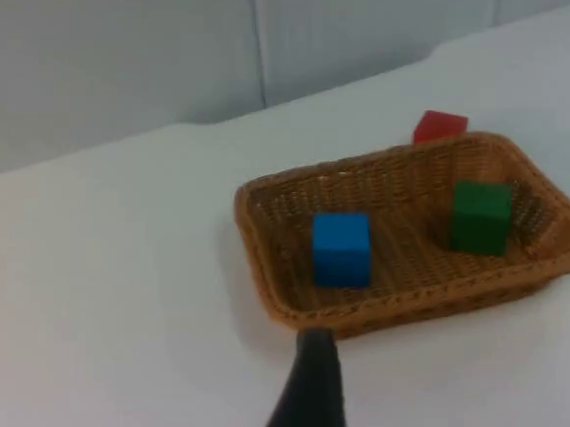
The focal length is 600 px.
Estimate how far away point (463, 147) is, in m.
0.63
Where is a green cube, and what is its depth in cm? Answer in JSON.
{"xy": [480, 214], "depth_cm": 54.6}
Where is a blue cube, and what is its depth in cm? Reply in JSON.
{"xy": [341, 234], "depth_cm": 54.2}
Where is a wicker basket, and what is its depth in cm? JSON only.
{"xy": [402, 185], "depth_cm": 63.5}
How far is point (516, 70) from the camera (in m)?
0.86
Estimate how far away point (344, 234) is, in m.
0.54
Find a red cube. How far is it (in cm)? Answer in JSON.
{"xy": [434, 126], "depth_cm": 68.0}
